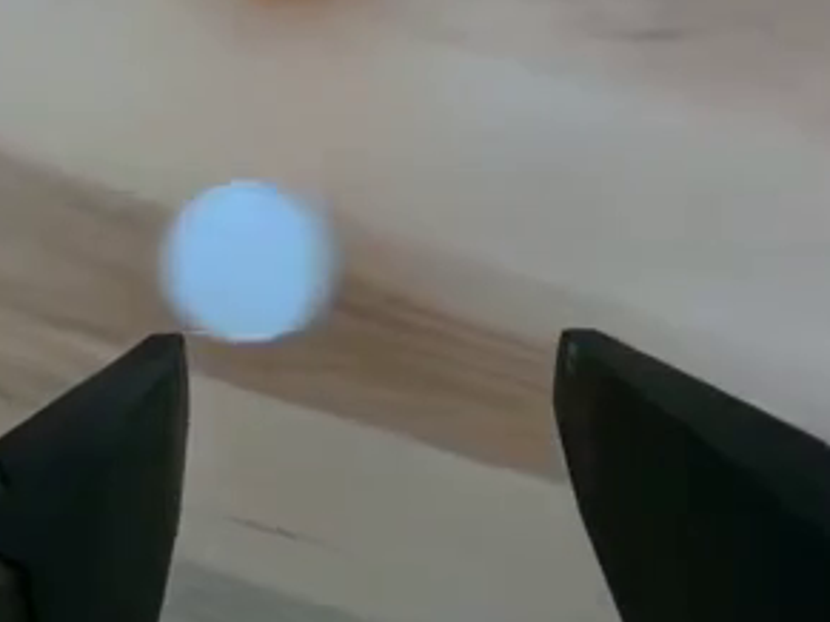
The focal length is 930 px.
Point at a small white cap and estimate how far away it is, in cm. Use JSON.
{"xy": [249, 243], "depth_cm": 14.8}
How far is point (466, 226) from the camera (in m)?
0.21
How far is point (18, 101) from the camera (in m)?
0.22
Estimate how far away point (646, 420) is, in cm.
8.2
